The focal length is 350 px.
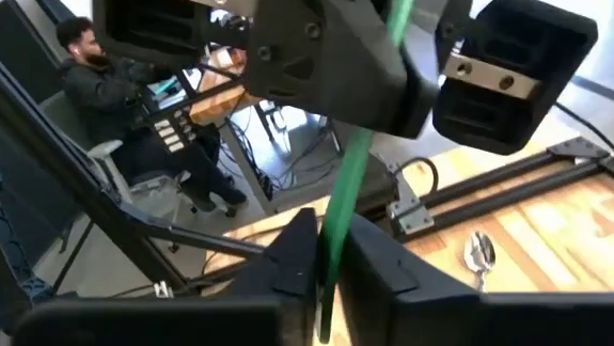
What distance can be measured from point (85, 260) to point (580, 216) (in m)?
2.885

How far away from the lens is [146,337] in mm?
35

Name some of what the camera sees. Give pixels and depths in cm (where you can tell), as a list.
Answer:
- person (92, 52)
- green strip (353, 159): 8.2 cm

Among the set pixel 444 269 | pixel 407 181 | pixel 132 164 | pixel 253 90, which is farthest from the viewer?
pixel 132 164

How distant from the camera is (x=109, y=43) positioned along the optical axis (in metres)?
0.123

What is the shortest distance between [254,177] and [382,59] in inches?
65.33

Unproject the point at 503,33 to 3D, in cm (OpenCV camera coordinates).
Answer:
(7.9, -5.6, 14.0)

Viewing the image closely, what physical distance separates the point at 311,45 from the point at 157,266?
1.727 feet

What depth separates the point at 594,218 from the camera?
20.16 inches

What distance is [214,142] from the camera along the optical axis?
6.429 ft

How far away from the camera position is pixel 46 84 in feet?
9.951

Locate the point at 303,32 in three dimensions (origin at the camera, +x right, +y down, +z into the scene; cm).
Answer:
(-0.1, -4.7, 11.4)

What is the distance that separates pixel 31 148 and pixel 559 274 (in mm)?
692

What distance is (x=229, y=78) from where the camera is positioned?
1.626m

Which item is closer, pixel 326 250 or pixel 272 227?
pixel 326 250

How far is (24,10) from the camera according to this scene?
10.195 feet

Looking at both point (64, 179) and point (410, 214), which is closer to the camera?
point (64, 179)

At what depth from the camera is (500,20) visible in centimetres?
13.7
